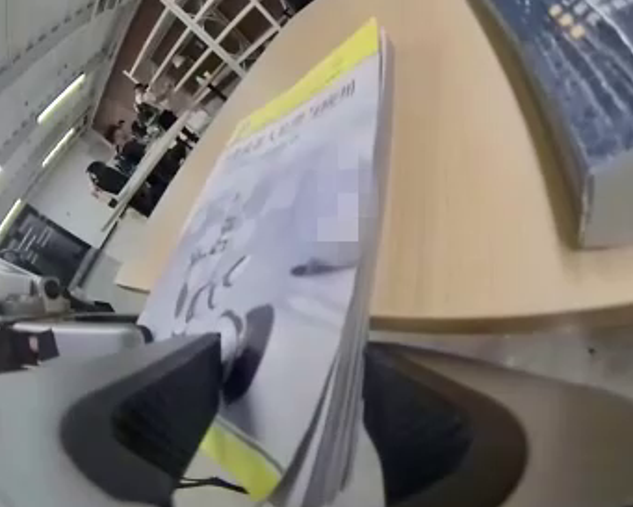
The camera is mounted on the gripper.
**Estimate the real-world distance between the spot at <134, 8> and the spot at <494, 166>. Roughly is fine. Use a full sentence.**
The distance of the spot at <134, 8> from the spot at <494, 166> is about 5.86 m.

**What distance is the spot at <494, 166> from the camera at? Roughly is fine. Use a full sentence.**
The distance from the camera to the spot at <494, 166> is 0.09 m.

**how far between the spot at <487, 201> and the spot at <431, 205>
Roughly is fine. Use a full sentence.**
The 3D distance between the spot at <487, 201> and the spot at <431, 205> comes to 0.02 m.

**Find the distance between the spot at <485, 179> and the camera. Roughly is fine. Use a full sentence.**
The distance between the lens and the spot at <485, 179> is 0.09 m.

